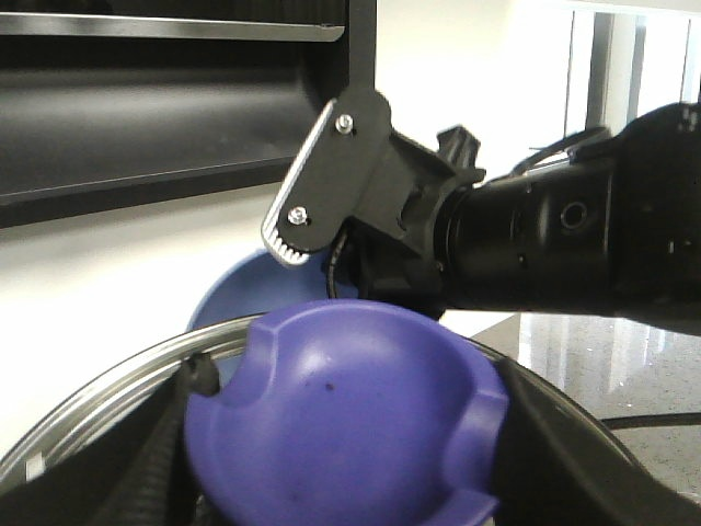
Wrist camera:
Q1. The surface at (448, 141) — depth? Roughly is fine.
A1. Looks like 25 centimetres.

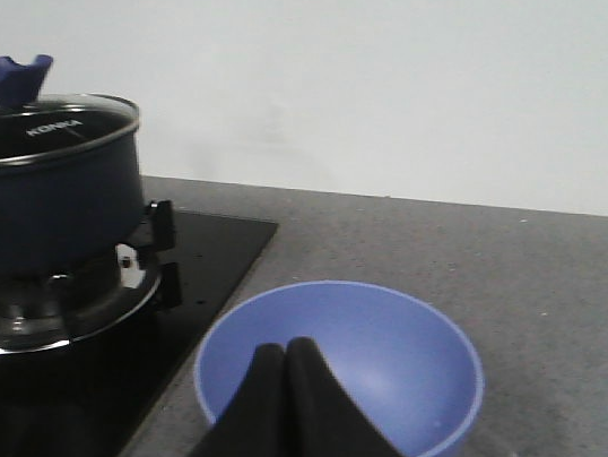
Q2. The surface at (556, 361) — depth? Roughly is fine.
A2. Looks like 40 centimetres.

